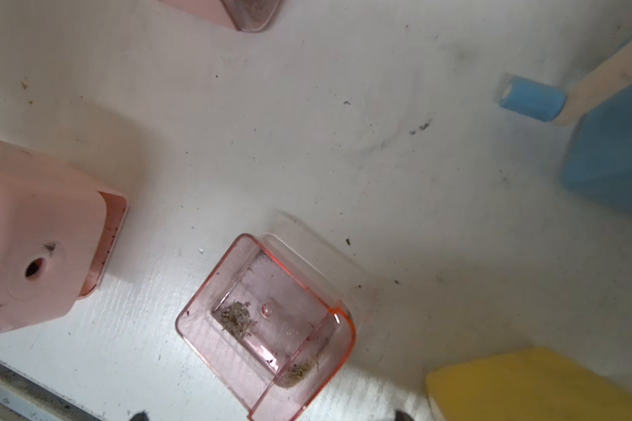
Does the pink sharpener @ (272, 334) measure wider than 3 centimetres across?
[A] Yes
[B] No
A
